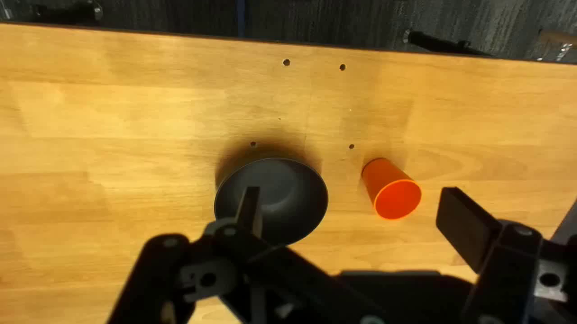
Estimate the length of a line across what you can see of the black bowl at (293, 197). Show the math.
Actual size ≈ 17.3 cm
Edge pixels: (228, 176), (321, 219)
Size in the image = √((321 - 228)² + (219 - 176)²) = 102 px
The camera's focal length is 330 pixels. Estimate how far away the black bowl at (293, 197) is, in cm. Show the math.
Distance from the camera = focal length · actual size / size in the image = 330 · 17.3 / 102 = 56.0 cm
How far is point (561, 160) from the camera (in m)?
0.63
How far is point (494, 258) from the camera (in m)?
0.09
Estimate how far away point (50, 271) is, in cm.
58.6
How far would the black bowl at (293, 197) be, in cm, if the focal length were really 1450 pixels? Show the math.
Distance from the camera = focal length · actual size / size in the image = 1450 · 17.3 / 102 = 245.9 cm
